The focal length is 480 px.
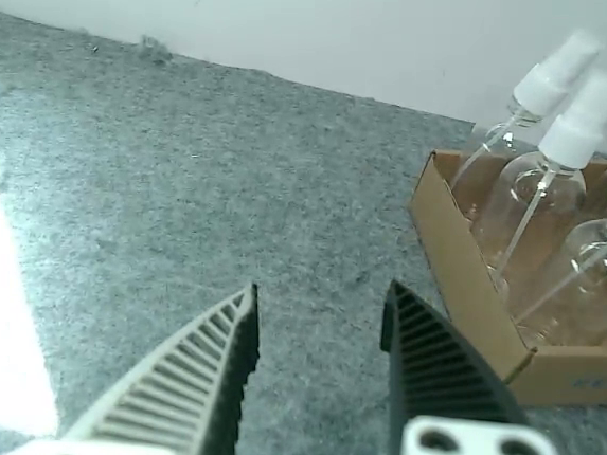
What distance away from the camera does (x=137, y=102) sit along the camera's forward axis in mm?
408

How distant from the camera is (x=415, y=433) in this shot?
74 millimetres

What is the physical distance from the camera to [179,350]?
0.102 m

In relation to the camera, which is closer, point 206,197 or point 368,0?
point 206,197

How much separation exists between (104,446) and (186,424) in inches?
0.53

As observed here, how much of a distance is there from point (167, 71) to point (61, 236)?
22.6cm

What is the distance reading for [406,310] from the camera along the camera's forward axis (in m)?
0.117

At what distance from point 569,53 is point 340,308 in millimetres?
176

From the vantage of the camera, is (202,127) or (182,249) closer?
(182,249)

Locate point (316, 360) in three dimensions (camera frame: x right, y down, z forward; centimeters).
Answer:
(0.7, 6.9, 24.9)

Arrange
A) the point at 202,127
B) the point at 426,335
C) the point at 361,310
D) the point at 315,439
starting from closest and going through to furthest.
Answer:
the point at 426,335
the point at 315,439
the point at 361,310
the point at 202,127

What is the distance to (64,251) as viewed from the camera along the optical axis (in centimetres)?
28.0

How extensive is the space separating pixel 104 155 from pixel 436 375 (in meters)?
0.318

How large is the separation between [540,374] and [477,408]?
0.525ft

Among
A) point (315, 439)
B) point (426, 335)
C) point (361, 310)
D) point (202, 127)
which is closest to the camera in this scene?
point (426, 335)

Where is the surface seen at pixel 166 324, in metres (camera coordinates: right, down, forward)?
(-0.071, 0.051, 0.252)

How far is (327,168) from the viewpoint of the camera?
0.377m

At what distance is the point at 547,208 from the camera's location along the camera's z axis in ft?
0.777

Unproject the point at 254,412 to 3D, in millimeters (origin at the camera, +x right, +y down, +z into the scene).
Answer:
(-23, 86, 224)

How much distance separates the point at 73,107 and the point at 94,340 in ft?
0.751

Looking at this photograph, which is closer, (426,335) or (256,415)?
(426,335)

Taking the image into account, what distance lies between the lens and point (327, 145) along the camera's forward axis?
15.80 inches

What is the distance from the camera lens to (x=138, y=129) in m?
0.379
